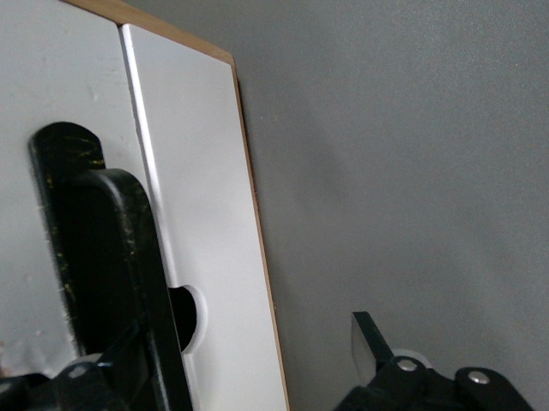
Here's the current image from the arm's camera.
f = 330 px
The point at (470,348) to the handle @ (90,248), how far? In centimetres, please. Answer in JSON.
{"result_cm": 25.0}
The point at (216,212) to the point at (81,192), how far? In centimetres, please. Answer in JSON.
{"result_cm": 9.7}
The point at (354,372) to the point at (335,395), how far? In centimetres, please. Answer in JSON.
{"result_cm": 3.0}
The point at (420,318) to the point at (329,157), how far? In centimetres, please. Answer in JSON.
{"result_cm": 13.8}
